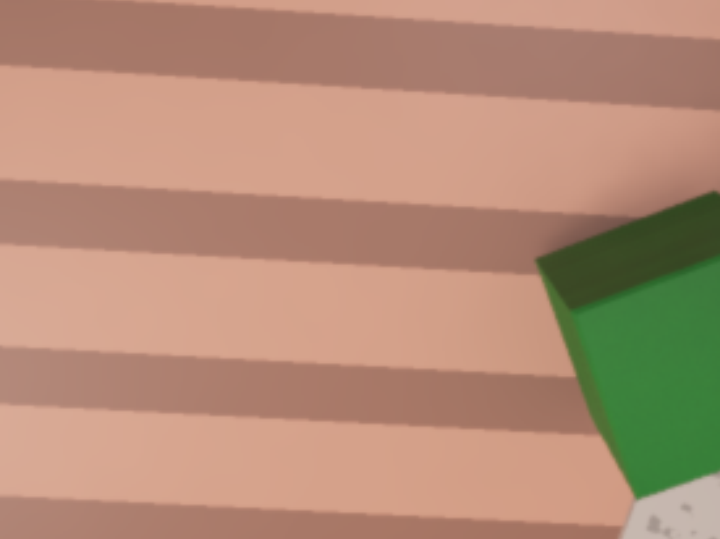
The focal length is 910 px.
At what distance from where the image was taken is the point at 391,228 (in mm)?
187

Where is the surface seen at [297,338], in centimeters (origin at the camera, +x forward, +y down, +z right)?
(19.4, 1.5, -1.3)

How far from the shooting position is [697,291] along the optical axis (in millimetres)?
148

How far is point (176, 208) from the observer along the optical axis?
18.7 cm

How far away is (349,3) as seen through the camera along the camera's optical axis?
0.177 metres

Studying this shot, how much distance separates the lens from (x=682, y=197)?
185 millimetres

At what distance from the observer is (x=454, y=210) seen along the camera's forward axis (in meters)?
0.186

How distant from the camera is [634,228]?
6.99 inches

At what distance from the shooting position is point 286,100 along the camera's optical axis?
0.596 feet
